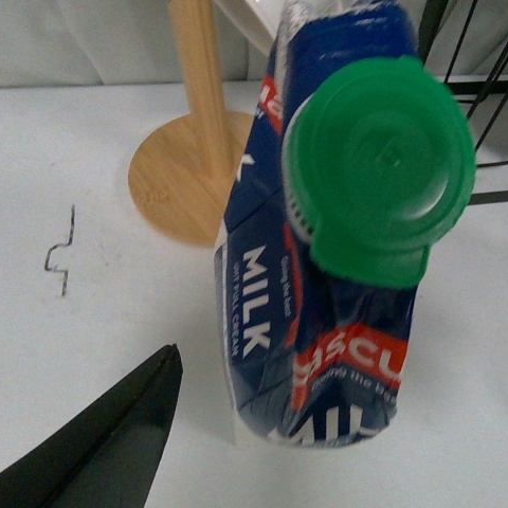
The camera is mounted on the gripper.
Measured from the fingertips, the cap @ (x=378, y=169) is 5 centimeters away.
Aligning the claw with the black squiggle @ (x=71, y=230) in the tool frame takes 17 centimeters left and 6 centimeters down.
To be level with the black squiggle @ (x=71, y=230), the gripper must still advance 18 centimeters.
